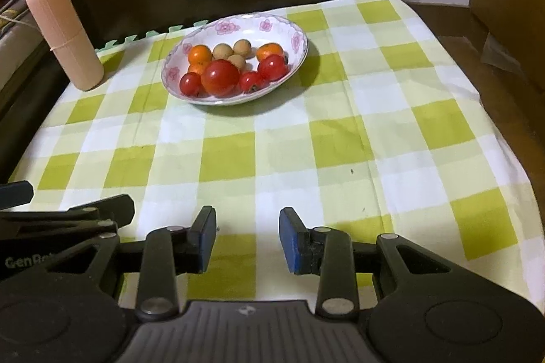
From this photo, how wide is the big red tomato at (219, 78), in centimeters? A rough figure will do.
Around 4 centimeters, I'd say.
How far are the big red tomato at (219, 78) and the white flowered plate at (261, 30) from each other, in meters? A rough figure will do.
Estimated: 0.13 meters.
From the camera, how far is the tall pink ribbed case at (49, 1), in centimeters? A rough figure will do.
31 centimeters from the camera.
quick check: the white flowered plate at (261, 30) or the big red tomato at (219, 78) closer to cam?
The nearer one is the big red tomato.
